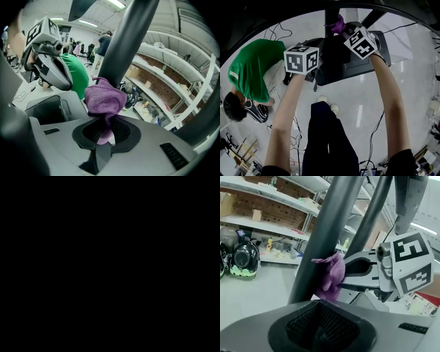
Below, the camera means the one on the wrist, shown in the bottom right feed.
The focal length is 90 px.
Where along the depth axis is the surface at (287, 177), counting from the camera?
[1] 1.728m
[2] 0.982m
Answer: 2
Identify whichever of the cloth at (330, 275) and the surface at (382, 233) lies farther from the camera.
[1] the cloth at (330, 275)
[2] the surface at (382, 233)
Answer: 2
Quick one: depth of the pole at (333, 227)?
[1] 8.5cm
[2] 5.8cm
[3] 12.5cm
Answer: 3
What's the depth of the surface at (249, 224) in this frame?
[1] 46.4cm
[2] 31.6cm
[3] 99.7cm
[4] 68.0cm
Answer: 4
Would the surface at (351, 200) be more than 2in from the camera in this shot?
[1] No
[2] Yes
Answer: 2
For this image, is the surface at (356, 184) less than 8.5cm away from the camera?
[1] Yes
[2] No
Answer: 2
